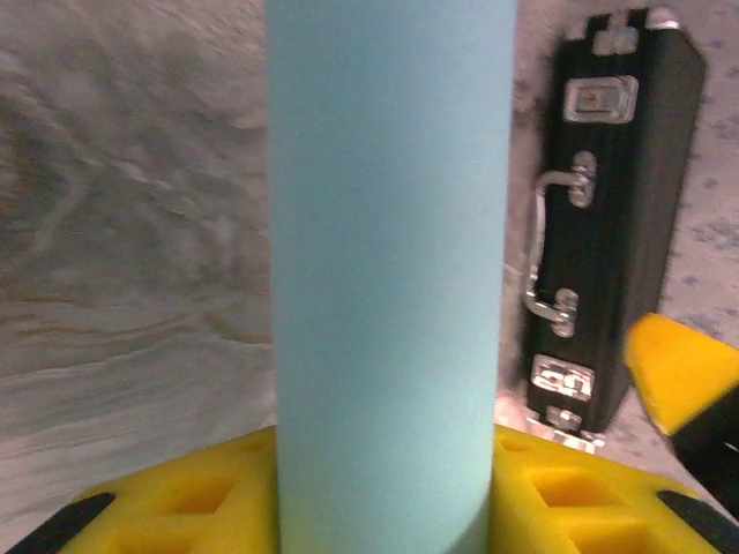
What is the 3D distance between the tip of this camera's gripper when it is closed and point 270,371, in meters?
0.09

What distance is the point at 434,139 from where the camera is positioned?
0.157ft

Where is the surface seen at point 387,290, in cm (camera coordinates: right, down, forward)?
(0.1, 0.1, 5.0)

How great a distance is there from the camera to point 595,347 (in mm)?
319

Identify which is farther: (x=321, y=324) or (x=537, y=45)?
(x=537, y=45)

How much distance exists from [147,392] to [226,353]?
2.7 cm

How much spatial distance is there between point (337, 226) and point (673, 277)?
608 mm

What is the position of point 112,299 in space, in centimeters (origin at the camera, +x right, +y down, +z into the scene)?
(-7.1, 0.6, 12.2)

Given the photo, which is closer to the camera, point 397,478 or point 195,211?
point 397,478

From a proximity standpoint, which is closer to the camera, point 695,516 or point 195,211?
point 695,516

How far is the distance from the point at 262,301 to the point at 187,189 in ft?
0.15

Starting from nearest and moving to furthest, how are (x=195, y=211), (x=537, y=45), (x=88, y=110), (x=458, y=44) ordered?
(x=458, y=44) < (x=88, y=110) < (x=195, y=211) < (x=537, y=45)

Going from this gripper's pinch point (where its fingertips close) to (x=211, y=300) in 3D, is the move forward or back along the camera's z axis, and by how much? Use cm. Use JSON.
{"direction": "forward", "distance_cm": 5.2}

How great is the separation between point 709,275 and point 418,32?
60.5cm

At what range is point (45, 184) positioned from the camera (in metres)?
0.10

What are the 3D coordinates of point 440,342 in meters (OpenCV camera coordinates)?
(0.008, 0.008, 0.054)

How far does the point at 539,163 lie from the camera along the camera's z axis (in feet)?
1.06

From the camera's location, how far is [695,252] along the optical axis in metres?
0.52

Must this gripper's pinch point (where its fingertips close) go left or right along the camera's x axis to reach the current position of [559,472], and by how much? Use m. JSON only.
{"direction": "right", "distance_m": 0.028}

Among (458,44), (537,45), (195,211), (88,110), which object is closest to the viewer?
(458,44)

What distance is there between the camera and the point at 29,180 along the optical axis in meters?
0.10

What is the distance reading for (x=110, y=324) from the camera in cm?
12.3

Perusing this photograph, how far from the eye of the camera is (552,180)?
308mm

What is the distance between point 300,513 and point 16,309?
91mm

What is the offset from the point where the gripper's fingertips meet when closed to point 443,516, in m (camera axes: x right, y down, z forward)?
(0.008, -0.004, -0.034)

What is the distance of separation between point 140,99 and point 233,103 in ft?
0.09

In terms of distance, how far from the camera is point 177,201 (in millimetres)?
130
